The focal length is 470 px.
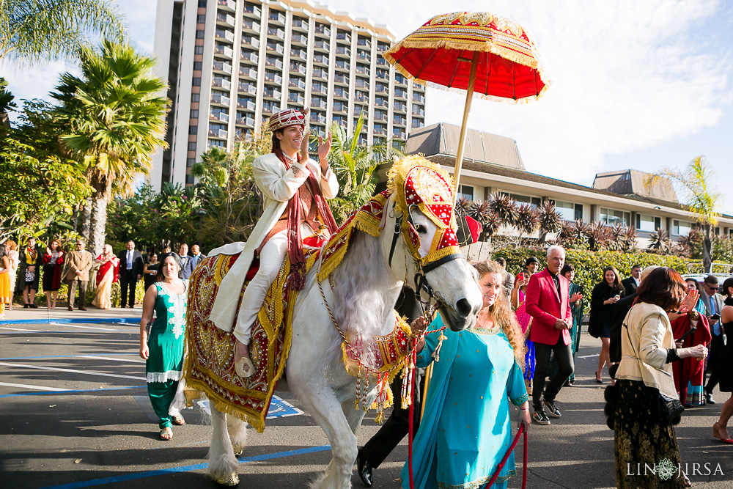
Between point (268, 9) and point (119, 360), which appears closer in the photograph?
point (119, 360)

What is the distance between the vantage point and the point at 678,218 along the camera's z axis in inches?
1585

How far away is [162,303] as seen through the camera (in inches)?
200

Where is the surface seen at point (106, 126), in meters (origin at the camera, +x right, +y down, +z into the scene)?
(-8.28, -3.76, 15.12)

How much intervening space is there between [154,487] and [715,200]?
100ft

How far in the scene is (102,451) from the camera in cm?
434

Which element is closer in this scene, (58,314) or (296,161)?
(296,161)

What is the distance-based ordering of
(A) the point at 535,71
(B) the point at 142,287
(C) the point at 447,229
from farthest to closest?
1. (B) the point at 142,287
2. (A) the point at 535,71
3. (C) the point at 447,229

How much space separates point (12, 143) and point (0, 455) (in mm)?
12497

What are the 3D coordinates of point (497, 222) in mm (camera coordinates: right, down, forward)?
(6213, -1044, 22547)

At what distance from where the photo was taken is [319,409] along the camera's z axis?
8.73 feet

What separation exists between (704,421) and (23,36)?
17778mm

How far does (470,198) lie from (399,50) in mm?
24472

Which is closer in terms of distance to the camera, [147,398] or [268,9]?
[147,398]

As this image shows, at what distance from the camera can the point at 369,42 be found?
7300 cm

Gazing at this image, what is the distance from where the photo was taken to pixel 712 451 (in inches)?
198

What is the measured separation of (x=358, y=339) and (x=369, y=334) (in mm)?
69

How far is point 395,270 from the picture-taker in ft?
8.40

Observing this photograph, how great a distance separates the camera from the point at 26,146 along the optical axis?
13.4 m

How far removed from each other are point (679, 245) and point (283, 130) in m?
37.8

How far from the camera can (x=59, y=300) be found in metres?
16.0

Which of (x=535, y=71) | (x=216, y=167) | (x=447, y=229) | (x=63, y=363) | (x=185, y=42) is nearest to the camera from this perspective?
(x=447, y=229)

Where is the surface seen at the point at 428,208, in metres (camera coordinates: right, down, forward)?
(0.31, -0.18, 2.36)
